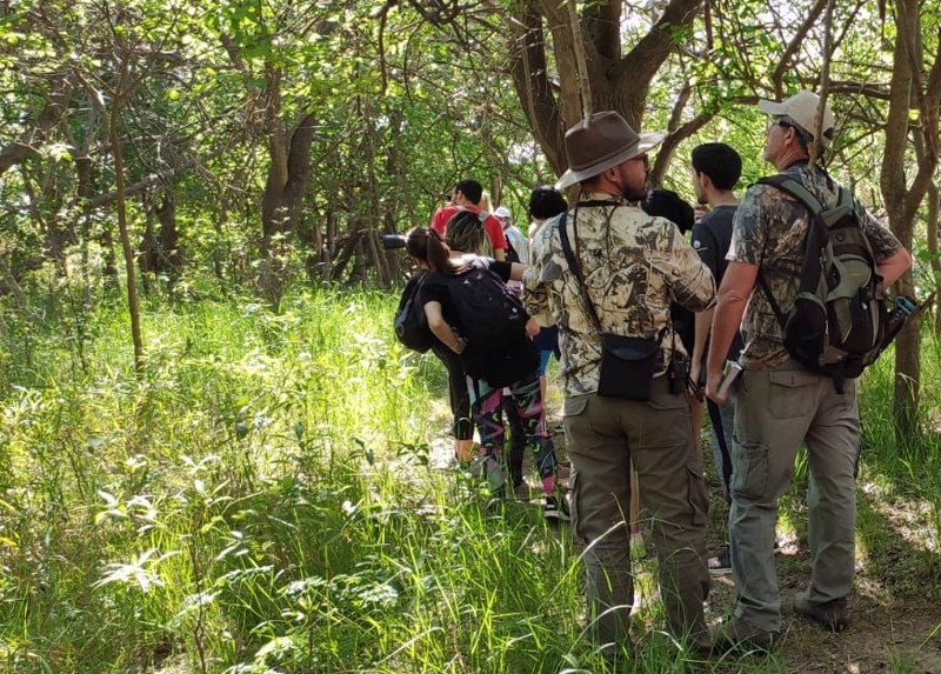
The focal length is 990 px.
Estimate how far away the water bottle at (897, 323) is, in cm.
379.9
